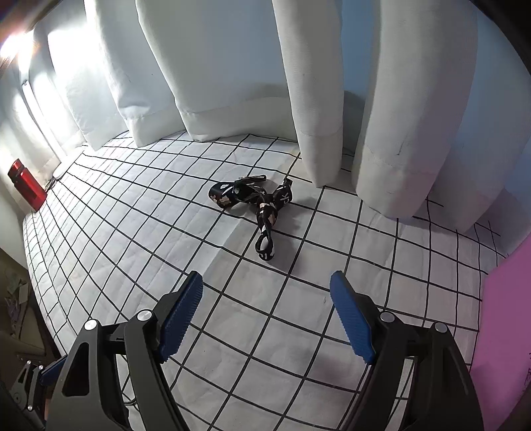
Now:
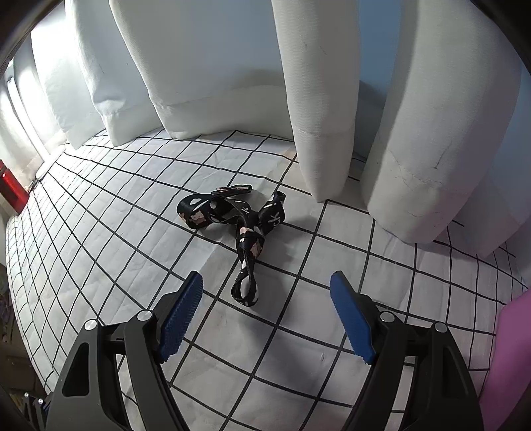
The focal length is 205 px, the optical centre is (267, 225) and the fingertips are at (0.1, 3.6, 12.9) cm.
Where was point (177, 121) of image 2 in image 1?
[200, 126]
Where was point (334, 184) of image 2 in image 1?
[328, 173]
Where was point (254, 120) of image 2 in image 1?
[265, 125]
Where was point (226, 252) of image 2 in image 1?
[248, 224]
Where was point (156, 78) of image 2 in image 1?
[184, 89]
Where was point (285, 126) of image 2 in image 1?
[291, 130]
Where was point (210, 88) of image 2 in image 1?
[229, 99]
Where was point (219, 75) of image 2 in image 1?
[236, 88]
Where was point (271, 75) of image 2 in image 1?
[277, 89]
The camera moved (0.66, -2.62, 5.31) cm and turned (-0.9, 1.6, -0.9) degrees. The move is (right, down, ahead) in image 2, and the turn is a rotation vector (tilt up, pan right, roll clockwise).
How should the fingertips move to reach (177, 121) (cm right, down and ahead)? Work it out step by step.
In image 1: (200, 126)
Lens distortion: too large to triangulate
Depth by eye ≈ 21.9 cm
Right of the camera ≈ -11.5 cm
Down from the camera ≈ -13.3 cm
Offset = (right, down, depth) - fingertips = (-11.5, -13.3, 21.9) - (0.1, 3.6, 12.9) = (-11.6, -16.9, 9.0) cm
Is that point where the fingertips would close? no
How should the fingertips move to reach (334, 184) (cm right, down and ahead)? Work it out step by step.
In image 1: (328, 173)
Lens distortion: too large to triangulate
Depth by eye ≈ 16.6 cm
Right of the camera ≈ 5.7 cm
Down from the camera ≈ -3.5 cm
Offset = (right, down, depth) - fingertips = (5.7, -3.5, 16.6) - (0.1, 3.6, 12.9) = (5.6, -7.1, 3.7) cm
Is that point where the fingertips would close? no
